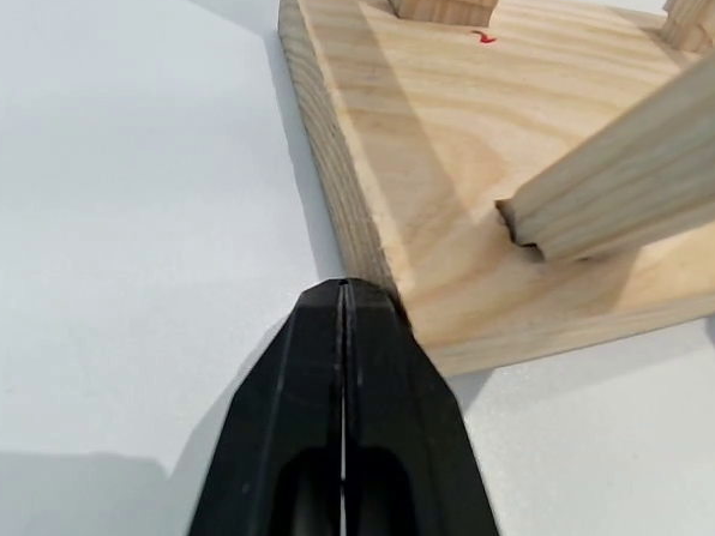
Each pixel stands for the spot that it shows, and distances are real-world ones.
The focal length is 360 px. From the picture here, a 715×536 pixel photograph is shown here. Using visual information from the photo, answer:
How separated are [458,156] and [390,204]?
33mm

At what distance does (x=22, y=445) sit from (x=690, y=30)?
1.154 feet

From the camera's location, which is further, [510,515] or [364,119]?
[364,119]

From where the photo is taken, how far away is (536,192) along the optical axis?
8.7 cm

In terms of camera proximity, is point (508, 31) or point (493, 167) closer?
point (493, 167)

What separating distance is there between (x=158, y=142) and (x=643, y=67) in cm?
22.5

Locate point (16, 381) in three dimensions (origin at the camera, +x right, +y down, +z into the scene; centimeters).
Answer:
(-8.2, 2.8, 8.4)

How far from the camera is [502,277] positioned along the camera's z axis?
0.088 meters

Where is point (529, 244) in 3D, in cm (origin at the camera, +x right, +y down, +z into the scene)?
(4.4, -0.6, 9.5)

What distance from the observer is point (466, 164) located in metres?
0.112

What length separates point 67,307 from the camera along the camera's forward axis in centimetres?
9.5

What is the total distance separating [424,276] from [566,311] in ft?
0.111

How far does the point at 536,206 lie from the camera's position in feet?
0.288

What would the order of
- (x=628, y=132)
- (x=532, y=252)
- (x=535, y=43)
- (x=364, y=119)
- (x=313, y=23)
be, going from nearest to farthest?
(x=628, y=132) < (x=532, y=252) < (x=364, y=119) < (x=313, y=23) < (x=535, y=43)

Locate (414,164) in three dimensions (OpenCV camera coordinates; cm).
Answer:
(1.6, -3.0, 10.7)

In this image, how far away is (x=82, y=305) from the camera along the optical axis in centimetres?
9.6

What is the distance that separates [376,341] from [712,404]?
12.7 centimetres

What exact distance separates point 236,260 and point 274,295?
17 millimetres

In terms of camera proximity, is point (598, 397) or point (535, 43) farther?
point (535, 43)

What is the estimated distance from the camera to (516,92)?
0.145m

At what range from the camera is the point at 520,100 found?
0.466 feet

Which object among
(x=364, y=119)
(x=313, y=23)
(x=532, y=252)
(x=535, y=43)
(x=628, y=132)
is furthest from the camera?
(x=535, y=43)

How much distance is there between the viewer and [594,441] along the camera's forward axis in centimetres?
10.4
